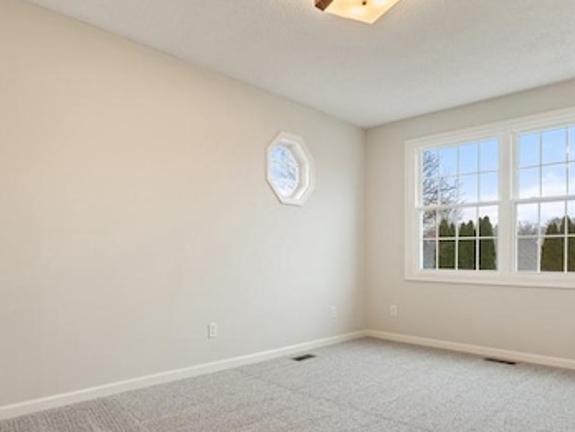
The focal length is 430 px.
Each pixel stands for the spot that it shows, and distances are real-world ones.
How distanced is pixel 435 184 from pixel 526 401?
2.66 metres

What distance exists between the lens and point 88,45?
3101mm

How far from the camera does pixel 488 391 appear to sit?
123 inches

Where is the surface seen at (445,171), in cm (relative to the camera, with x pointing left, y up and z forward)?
(-175, 46, 499)

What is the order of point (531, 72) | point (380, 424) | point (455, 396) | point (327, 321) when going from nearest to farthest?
1. point (380, 424)
2. point (455, 396)
3. point (531, 72)
4. point (327, 321)

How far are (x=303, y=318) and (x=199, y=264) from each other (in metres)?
1.45

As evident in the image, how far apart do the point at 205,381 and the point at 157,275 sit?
930 mm

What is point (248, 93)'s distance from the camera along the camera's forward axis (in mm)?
4202

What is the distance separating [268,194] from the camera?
14.1 ft

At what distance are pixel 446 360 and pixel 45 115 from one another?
3.92 m

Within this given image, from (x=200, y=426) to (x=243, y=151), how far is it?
2478 mm

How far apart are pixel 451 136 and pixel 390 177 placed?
808 mm

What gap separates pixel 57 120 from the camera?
9.48 ft

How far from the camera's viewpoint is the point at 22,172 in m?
2.70

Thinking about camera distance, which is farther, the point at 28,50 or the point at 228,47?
the point at 228,47

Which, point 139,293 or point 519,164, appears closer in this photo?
point 139,293

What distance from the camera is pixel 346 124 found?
17.5 feet

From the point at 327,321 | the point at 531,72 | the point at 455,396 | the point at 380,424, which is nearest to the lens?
the point at 380,424

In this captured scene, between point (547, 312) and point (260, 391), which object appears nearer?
point (260, 391)

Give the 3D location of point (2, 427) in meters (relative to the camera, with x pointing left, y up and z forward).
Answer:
(1.67, -1.24, 2.32)

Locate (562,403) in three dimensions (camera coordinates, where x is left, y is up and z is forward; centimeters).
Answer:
(-188, -129, 291)

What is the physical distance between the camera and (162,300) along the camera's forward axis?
3.32 m

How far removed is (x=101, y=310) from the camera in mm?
2980
